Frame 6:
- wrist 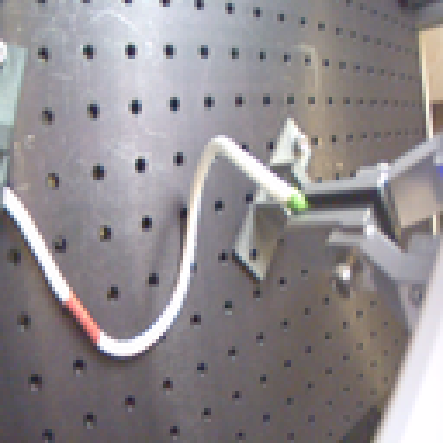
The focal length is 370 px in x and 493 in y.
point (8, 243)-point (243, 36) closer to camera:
Point (8, 243)
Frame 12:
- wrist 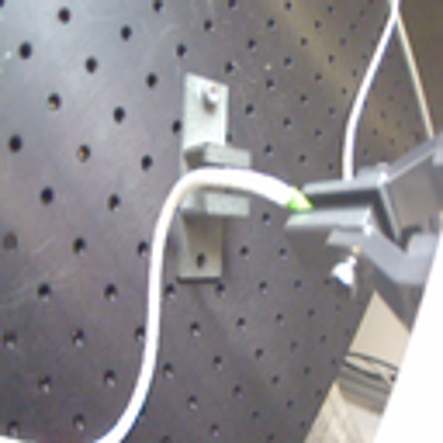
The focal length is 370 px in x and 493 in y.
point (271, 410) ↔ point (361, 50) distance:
0.256m
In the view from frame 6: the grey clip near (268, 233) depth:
0.248m
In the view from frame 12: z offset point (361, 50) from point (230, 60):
0.092m
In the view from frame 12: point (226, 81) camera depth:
0.224m
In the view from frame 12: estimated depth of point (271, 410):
0.252m
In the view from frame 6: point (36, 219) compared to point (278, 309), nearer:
Point (36, 219)
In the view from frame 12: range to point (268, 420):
0.251m
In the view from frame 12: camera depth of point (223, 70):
0.222m
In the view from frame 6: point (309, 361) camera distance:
0.285m
